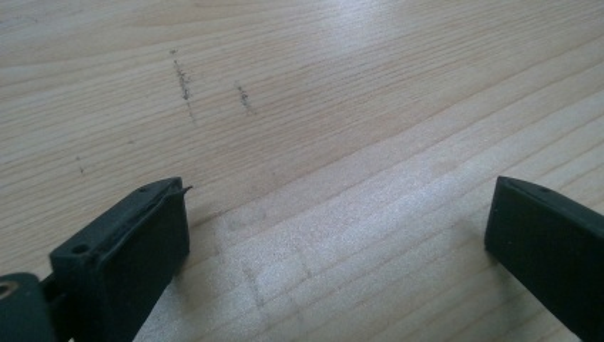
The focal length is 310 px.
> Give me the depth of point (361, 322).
8.8 cm.
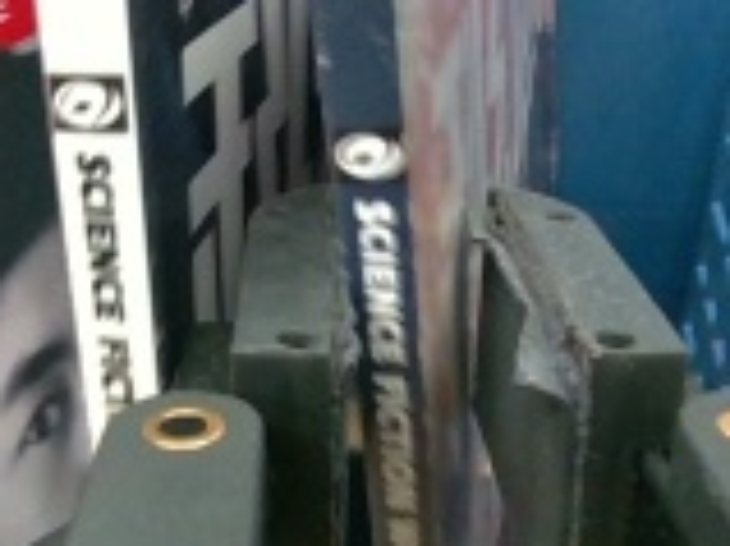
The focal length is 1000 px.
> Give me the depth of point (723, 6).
24.8 cm.
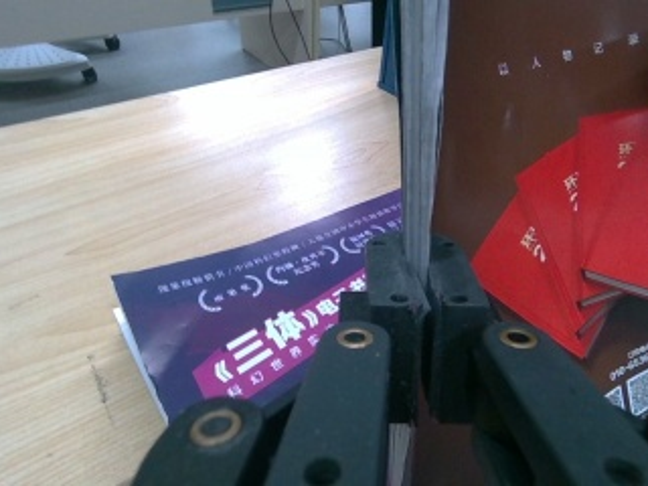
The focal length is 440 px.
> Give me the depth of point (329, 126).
40.1 cm.
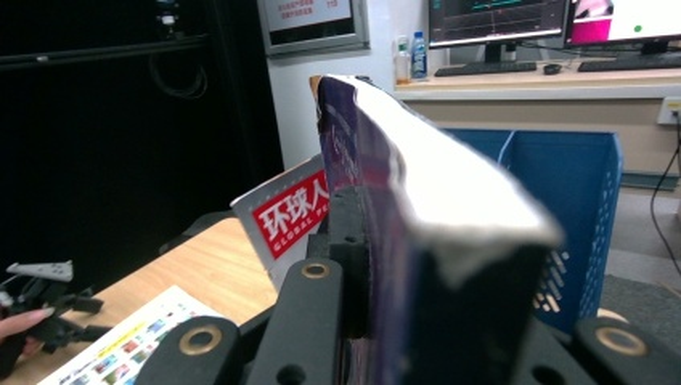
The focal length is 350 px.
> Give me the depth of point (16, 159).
117.6 cm.
